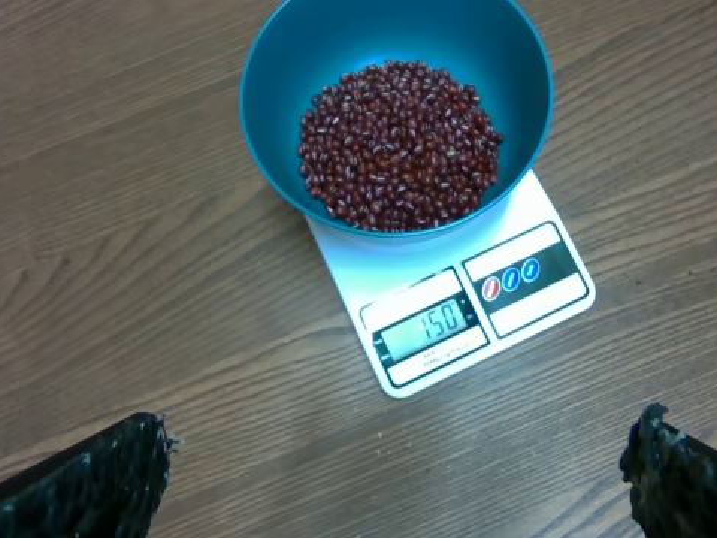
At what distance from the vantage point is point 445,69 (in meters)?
0.32

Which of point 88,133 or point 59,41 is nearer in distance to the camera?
point 88,133

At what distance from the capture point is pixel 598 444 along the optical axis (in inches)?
11.56

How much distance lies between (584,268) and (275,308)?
0.21 meters

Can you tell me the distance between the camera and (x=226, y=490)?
1.039ft

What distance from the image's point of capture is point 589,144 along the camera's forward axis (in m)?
0.34

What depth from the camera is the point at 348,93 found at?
32.2 centimetres

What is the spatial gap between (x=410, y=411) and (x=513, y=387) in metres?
0.07

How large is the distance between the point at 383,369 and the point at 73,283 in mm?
233

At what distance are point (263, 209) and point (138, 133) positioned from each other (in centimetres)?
12.2

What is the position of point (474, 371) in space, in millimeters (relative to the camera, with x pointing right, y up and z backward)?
(77, -67, -315)

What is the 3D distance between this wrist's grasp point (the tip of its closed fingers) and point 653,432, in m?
0.05

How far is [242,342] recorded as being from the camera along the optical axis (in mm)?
339

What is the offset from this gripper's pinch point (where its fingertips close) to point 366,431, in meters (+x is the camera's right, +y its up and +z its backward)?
(-0.002, -0.071, -0.220)

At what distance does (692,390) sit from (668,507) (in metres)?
0.27

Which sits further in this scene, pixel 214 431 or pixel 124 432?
pixel 214 431

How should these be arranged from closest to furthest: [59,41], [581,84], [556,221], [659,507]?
1. [659,507]
2. [556,221]
3. [581,84]
4. [59,41]

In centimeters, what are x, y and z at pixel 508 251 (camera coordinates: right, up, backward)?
(9.9, 1.1, -31.0)

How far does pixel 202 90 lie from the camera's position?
1.294ft

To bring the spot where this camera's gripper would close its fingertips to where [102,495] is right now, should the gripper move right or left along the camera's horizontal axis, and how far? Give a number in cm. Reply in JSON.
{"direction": "left", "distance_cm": 4.9}

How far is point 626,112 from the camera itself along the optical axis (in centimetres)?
34.6

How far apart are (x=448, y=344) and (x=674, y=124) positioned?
0.24m

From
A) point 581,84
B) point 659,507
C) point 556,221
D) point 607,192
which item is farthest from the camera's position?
point 581,84

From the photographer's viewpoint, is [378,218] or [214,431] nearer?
[378,218]

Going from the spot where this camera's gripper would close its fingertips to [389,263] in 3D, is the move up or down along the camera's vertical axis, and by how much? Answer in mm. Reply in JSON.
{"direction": "up", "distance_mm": 37}

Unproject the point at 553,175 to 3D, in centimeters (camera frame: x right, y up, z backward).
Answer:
(14.2, 6.8, -34.1)

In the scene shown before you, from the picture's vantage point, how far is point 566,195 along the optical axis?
1.102 feet
